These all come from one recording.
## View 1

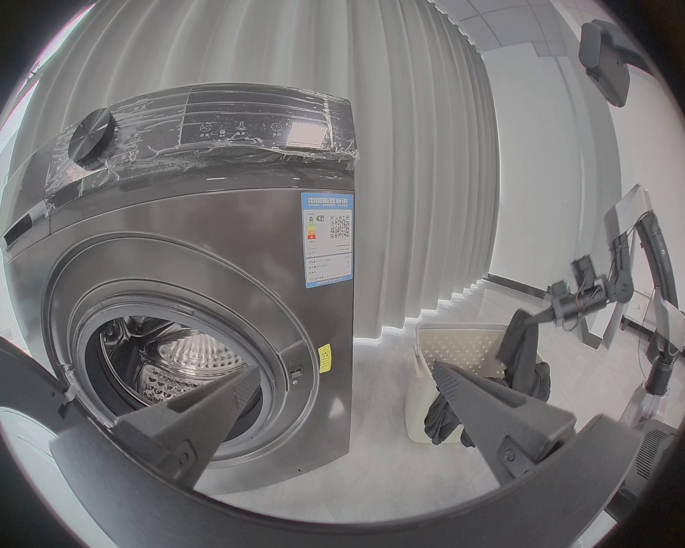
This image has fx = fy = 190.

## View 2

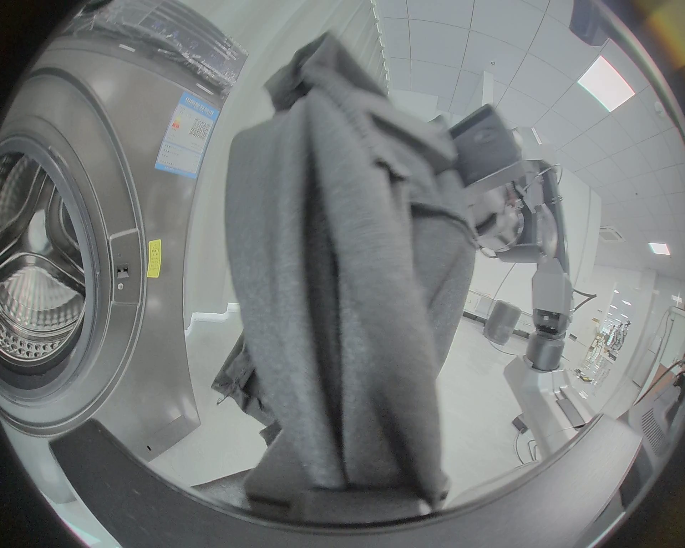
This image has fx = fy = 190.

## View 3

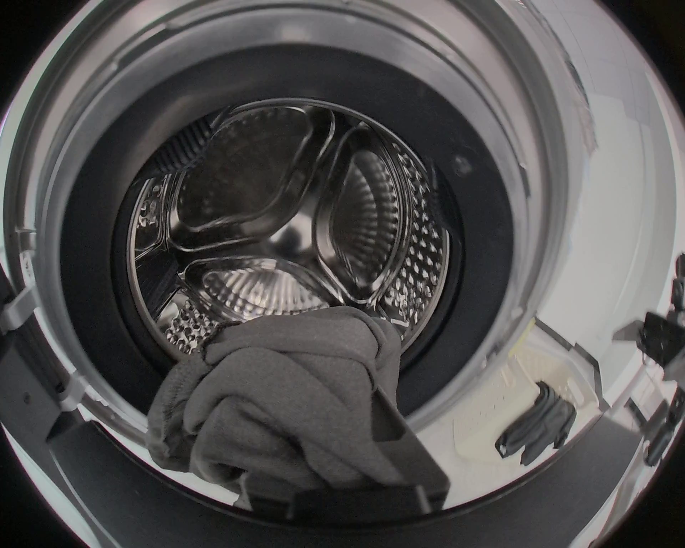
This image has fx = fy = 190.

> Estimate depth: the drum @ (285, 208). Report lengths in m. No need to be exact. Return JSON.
{"estimate_m": 0.30}
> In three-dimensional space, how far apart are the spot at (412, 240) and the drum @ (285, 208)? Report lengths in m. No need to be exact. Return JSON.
{"estimate_m": 0.27}
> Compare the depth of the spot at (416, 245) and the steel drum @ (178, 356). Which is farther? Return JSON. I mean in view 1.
{"estimate": "spot at (416, 245)"}
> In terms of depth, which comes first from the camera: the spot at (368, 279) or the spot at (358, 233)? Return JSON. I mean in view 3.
{"estimate": "spot at (358, 233)"}
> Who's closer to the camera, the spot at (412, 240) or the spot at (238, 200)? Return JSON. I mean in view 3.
{"estimate": "spot at (238, 200)"}
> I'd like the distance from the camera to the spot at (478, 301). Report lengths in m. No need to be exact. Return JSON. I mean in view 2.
{"estimate_m": 2.11}
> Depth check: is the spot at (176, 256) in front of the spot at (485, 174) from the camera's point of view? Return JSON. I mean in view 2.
{"estimate": false}
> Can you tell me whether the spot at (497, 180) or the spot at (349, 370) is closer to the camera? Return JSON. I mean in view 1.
{"estimate": "spot at (349, 370)"}
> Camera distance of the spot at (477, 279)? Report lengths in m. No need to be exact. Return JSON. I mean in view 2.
{"estimate_m": 2.05}
